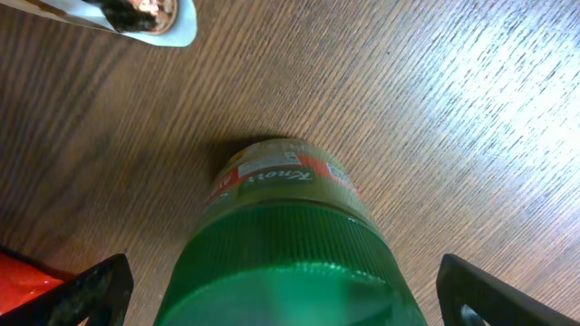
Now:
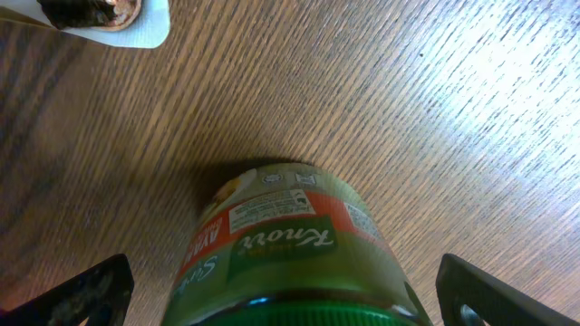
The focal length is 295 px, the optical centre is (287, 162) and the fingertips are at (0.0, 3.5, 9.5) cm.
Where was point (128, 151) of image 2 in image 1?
[158, 129]
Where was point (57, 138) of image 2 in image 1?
[105, 118]
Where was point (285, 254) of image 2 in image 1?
[278, 182]
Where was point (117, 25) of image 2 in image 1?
[158, 30]
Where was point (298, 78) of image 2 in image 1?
[292, 71]
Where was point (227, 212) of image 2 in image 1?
[237, 167]
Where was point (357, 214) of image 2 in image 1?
[336, 171]
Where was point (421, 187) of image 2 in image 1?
[396, 163]
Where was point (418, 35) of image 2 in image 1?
[384, 38]
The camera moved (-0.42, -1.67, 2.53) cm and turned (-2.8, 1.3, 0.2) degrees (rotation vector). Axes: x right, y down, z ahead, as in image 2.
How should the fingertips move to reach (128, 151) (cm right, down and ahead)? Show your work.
Match in image 1: (158, 129)
Lens distortion: small
With the camera's turn undone = (158, 129) rotated by (2.8, -1.3, -0.2) degrees = (149, 114)
Parallax in y = 114 - 151 = -37 px
Pixels from centre = 114 - 162 = -48 px
Depth = (focal length × move down - pixels from centre × move ahead) / parallax = (295 × (-1.67) - (-48) × 2.53) / (-37) = (-492.65 - (-121.44)) / (-37) = -371.21 / (-37) = 10.0 cm
Right of the camera = (x - centre x) × depth / focal length = (128 - 287) × 10.0 / 295 = -5.4 cm
Down from the camera = (y - centre y) × depth / focal length = (151 - 162) × 10.0 / 295 = -0.4 cm
From the fingertips = (right, down, depth) - fingertips = (-5.4, -0.4, 10.0) - (0.0, 3.5, 9.5) = (-5.4, -3.9, 0.5) cm
Between the fingers? no
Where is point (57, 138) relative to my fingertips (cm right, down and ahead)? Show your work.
Match in image 1: (105, 118)
Lens distortion: small
With the camera's turn undone = (105, 118) rotated by (2.8, -1.3, -0.2) degrees = (94, 103)
Parallax in x = 94 - 57 = 37 px
Pixels from centre = 94 - 287 = -193 px
Depth = (focal length × move right - pixels from centre × move ahead) / parallax = (295 × (-0.42) - (-193) × 2.53) / 37 = (-123.9 - (-488.29)) / 37 = 364.39 / 37 = 9.8 cm
Right of the camera = (x - centre x) × depth / focal length = (57 - 287) × 9.8 / 295 = -7.6 cm
Down from the camera = (y - centre y) × depth / focal length = (138 - 162) × 9.8 / 295 = -0.8 cm
From the fingertips = (right, down, depth) - fingertips = (-7.6, -0.8, 9.8) - (0.0, 3.5, 9.5) = (-7.6, -4.3, 0.3) cm
Between the fingers? no
